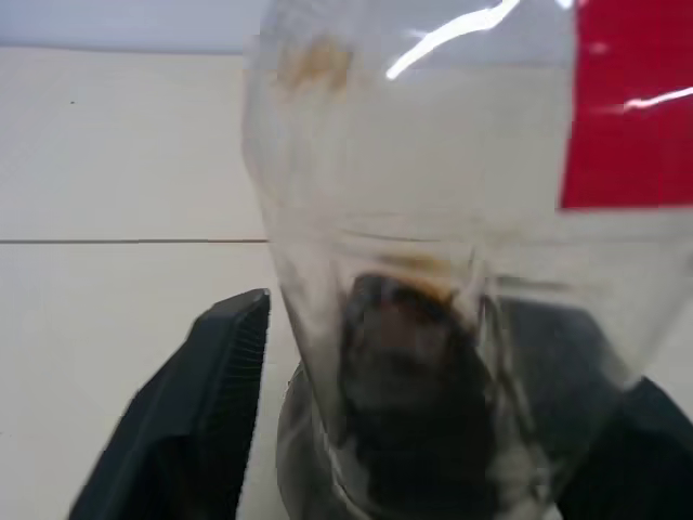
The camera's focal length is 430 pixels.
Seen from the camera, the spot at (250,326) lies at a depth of 8.1cm.
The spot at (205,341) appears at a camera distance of 7.2cm.
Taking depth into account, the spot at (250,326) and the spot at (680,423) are 7.3cm apart.
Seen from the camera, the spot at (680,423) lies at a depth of 6.6cm.
